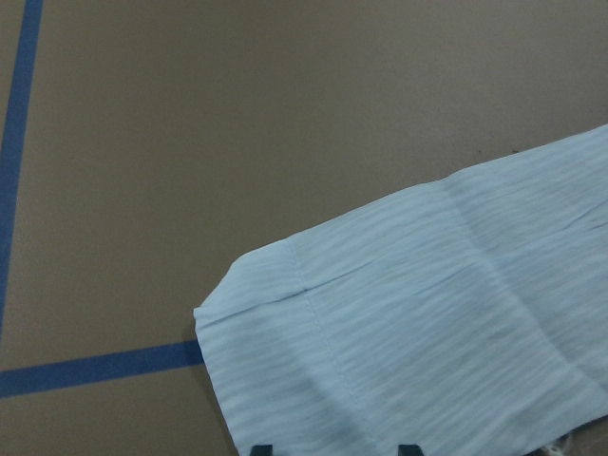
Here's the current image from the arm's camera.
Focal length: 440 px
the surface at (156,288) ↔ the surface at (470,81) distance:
21.6 cm
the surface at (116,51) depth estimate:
25.0 cm
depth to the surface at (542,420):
17.5 cm
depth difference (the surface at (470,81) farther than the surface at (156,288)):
8.1 cm
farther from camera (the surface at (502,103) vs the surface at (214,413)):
the surface at (502,103)
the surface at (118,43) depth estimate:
25.3 cm
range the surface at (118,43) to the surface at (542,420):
28.4 cm
